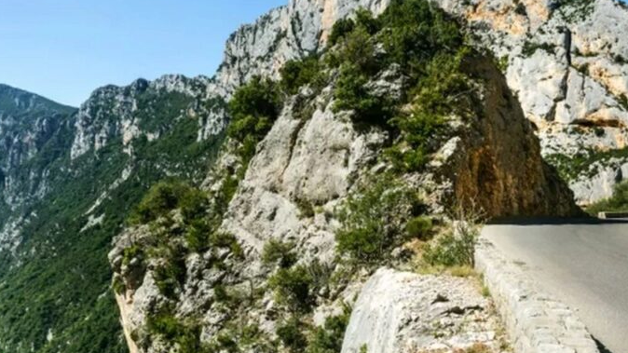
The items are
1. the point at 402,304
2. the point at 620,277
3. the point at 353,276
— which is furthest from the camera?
the point at 353,276

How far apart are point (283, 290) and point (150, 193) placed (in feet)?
64.1

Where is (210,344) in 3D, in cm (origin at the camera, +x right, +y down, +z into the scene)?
(-420, 679, 2128)

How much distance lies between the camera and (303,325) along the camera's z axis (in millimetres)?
17870

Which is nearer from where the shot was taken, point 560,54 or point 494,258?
point 494,258

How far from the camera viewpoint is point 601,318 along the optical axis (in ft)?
27.5

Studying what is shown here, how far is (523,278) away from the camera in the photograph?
8.31m

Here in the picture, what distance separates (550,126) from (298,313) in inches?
2524

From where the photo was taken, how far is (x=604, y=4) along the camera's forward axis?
7592 centimetres

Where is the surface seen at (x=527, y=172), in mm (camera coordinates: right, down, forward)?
(12219, -195, 30372)

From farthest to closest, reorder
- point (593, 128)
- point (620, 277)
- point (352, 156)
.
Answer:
1. point (593, 128)
2. point (352, 156)
3. point (620, 277)

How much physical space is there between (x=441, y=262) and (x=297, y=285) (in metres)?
8.03

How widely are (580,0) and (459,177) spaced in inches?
2900

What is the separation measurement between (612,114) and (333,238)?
61343mm

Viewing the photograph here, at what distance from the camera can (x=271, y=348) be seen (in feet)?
61.7

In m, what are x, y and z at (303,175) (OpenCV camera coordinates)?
(-0.50, -0.03, 25.01)

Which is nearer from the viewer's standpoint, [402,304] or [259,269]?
[402,304]

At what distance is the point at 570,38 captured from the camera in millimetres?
75750

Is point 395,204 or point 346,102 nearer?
point 395,204

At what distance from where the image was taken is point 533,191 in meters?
30.8

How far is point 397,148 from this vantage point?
854 inches

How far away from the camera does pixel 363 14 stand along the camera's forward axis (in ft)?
115

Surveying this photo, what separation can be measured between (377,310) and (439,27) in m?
22.3
